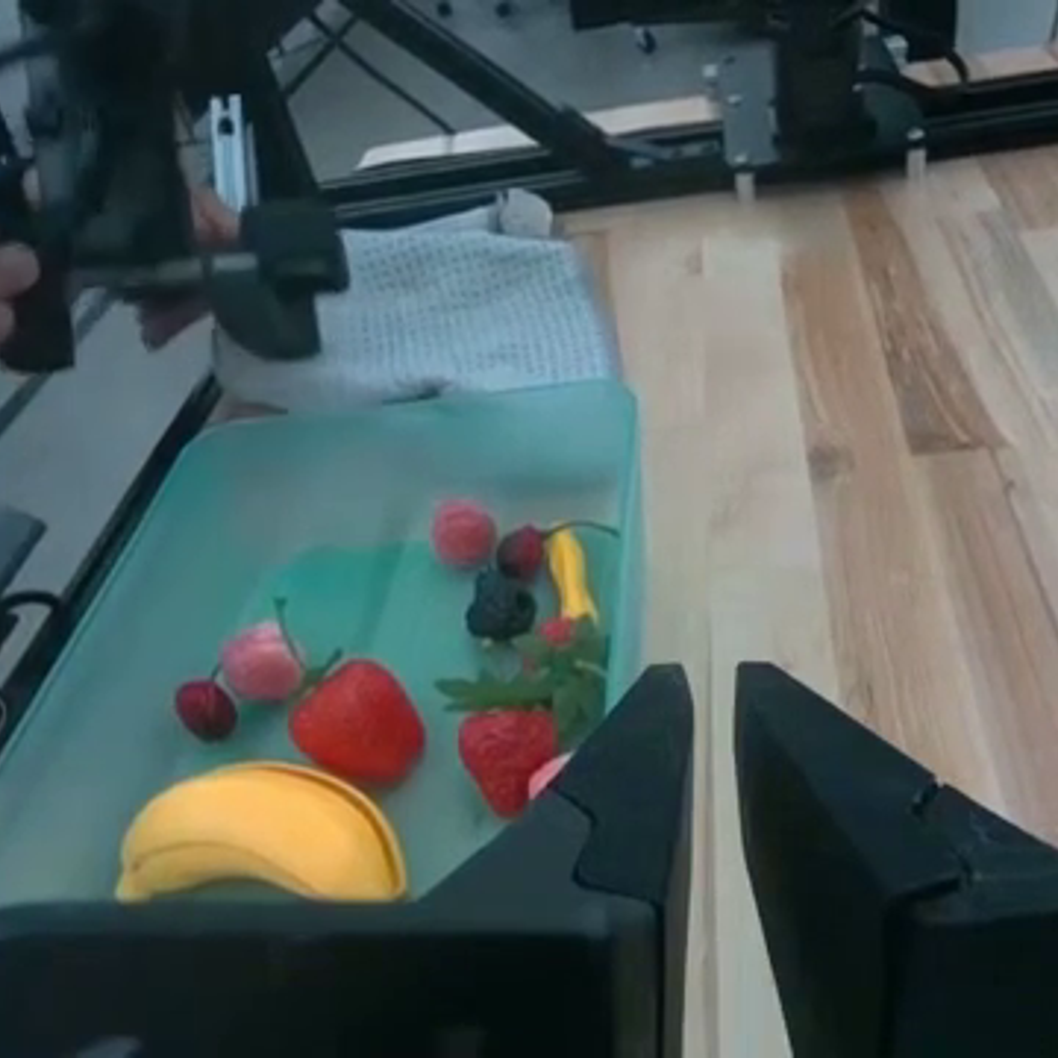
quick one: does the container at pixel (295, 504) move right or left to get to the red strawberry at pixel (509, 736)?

right

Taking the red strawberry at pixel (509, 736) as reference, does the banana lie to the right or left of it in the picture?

left

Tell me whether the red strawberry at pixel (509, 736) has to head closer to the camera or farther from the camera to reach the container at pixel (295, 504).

farther

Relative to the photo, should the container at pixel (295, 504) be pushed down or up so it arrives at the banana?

down

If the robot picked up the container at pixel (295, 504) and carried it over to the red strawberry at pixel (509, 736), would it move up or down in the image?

down

